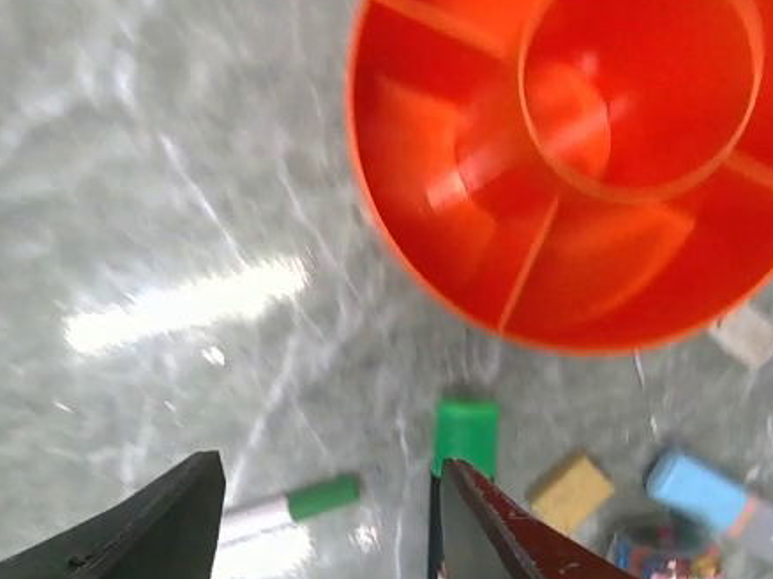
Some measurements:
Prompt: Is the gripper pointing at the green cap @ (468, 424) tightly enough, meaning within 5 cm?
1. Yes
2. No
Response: 2

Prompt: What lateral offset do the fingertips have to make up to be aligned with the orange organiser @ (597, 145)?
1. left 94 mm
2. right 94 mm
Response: 2

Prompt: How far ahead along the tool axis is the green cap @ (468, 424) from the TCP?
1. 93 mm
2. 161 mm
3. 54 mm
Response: 1

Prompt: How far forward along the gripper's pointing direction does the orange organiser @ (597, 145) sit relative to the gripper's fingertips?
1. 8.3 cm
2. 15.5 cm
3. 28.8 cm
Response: 2

